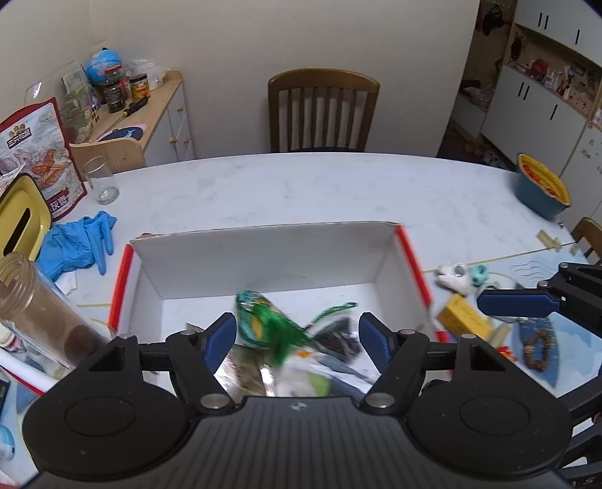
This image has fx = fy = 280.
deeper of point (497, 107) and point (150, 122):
point (497, 107)
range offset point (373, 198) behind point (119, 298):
263 mm
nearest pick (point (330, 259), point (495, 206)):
point (330, 259)
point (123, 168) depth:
503 mm
